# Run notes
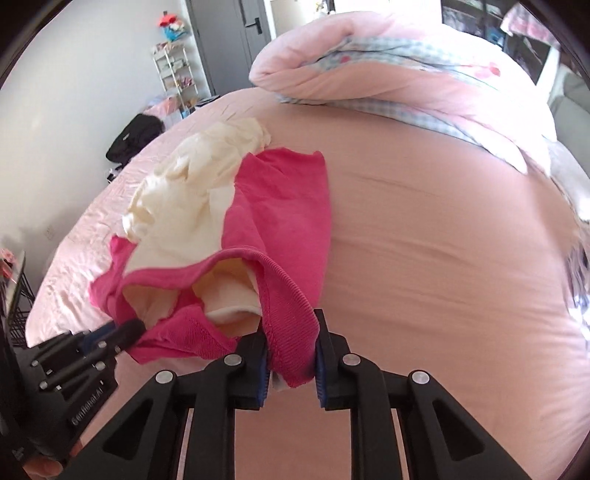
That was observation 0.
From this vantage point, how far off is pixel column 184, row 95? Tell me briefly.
Around 1.465 m.
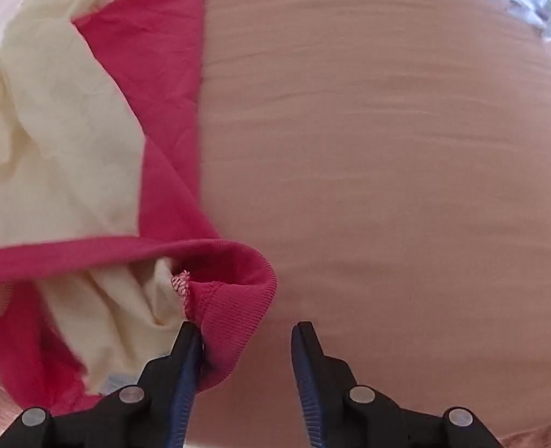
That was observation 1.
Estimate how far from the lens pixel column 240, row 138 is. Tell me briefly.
That's 0.205 m.
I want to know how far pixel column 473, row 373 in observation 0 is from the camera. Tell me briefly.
It's roughly 0.148 m from the lens.
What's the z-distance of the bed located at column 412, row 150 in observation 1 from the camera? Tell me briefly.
Approximately 0.183 m.
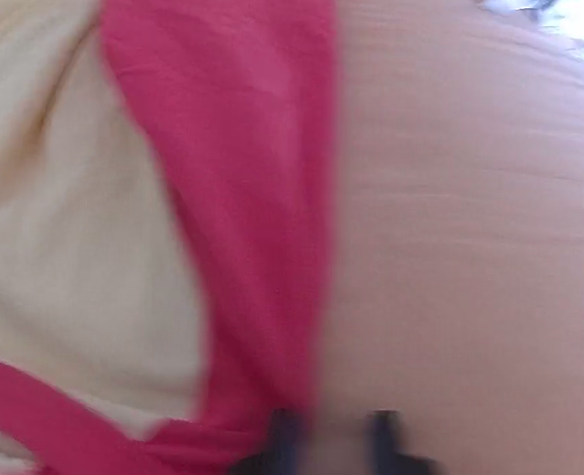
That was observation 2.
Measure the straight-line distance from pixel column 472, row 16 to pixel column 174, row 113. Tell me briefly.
My estimate is 0.246 m.
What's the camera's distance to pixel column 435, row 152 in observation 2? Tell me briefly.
0.196 m from the camera.
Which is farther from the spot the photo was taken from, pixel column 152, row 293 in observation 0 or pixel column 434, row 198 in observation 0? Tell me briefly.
Pixel column 434, row 198 in observation 0, I'd say.
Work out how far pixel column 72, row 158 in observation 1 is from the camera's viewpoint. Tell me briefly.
Pixel column 72, row 158 in observation 1 sits about 0.195 m away.
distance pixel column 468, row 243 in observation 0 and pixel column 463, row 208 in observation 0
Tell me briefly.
Roughly 0.076 m.
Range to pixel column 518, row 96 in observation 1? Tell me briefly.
Roughly 0.183 m from the viewpoint.
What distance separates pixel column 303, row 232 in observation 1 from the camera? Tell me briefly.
Approximately 0.175 m.
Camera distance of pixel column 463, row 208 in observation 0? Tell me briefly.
Maybe 0.275 m.
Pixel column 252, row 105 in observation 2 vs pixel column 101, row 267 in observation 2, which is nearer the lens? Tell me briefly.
Pixel column 101, row 267 in observation 2, I think.
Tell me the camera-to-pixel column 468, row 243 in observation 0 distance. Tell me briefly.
Somewhere near 0.237 m.
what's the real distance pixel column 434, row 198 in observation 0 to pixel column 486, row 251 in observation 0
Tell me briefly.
Straight line: 0.113 m.
